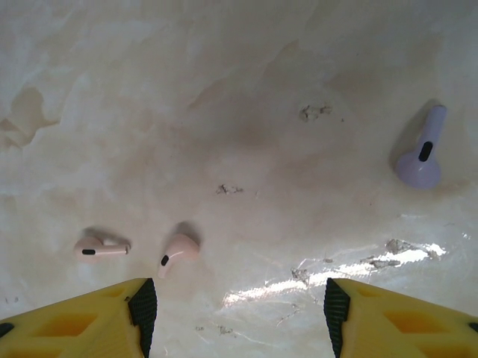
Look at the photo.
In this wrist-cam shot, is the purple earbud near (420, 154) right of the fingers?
Yes.

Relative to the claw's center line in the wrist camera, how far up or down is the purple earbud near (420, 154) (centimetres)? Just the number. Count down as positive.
-3.4

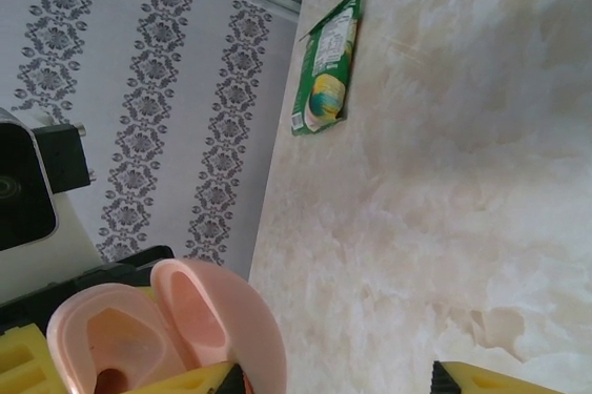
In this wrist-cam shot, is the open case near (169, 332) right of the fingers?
No.

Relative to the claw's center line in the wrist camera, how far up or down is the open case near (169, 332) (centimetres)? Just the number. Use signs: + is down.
-0.4

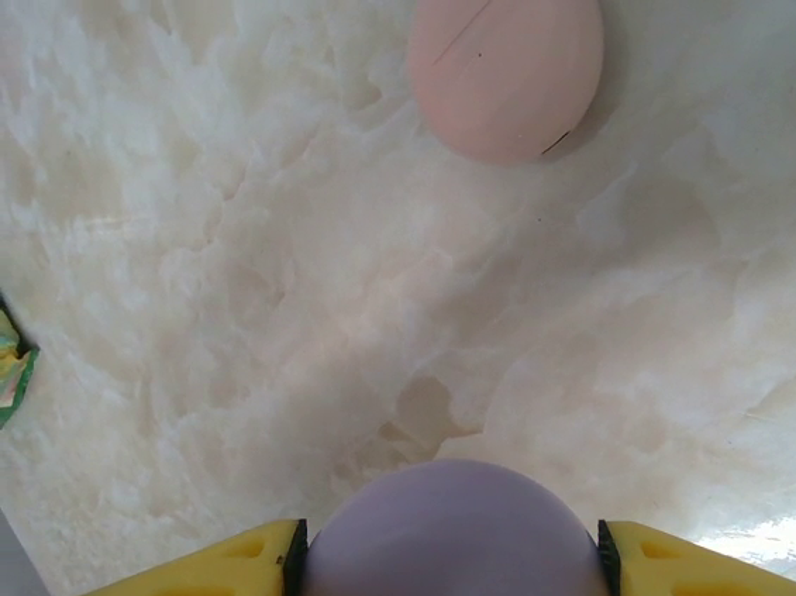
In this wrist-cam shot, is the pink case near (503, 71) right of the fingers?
Yes.

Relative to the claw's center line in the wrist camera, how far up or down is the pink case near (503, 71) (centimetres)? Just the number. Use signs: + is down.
-7.4

